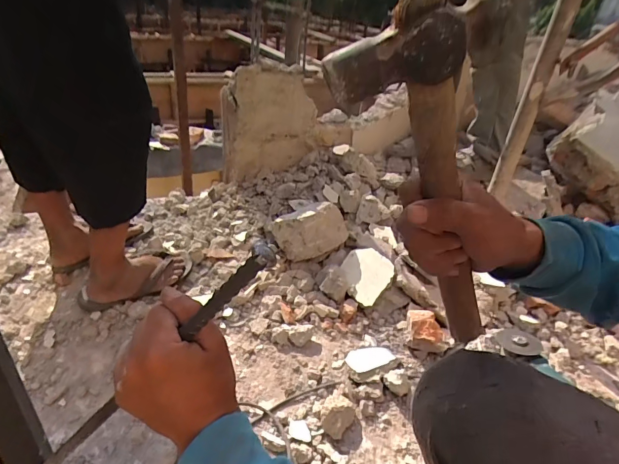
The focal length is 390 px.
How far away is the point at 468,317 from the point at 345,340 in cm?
53.3

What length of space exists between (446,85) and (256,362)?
2.318ft

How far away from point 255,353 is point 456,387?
58.9 centimetres

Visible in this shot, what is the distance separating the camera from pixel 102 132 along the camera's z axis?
2.558ft

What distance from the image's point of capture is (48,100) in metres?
0.725

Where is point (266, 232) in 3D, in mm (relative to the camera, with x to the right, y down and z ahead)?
(-125, 2, 1144)

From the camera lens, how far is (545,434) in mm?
278

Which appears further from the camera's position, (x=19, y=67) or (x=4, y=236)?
(x=4, y=236)

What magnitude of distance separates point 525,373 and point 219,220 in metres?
1.010

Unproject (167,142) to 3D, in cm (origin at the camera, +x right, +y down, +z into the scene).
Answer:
(-77.8, -48.7, 215.4)

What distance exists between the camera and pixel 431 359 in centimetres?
84.9

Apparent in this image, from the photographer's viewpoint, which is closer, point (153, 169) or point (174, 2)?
point (174, 2)

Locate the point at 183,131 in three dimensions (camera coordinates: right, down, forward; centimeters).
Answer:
(-62.5, -50.1, 195.5)

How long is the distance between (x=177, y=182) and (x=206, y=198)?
85.4 cm

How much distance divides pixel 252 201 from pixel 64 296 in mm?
566

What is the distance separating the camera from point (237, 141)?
1.299 meters

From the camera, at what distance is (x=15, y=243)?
1093mm

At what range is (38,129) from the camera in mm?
763

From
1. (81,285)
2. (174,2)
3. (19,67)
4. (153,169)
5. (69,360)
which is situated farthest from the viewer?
(153,169)

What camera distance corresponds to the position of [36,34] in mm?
641

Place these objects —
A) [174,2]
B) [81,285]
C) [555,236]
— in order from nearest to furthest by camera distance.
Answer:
[555,236]
[81,285]
[174,2]

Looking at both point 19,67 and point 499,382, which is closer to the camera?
point 499,382

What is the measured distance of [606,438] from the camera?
30.6 cm
